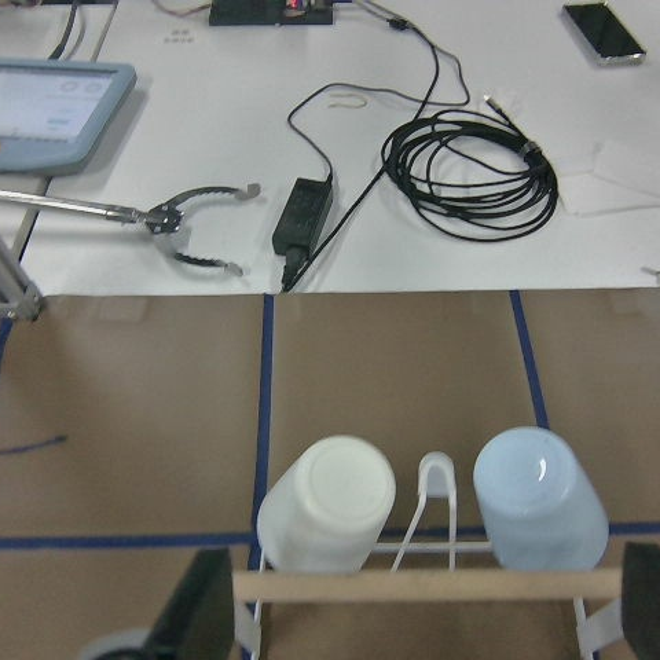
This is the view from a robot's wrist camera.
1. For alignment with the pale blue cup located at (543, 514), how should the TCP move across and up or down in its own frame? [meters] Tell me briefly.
Move 0.080 m right and 0.066 m down.
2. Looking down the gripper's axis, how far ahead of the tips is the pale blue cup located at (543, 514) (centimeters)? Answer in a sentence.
In the pointing direction, the distance still to close between the jaws and the pale blue cup located at (543, 514) is 18.9 cm.
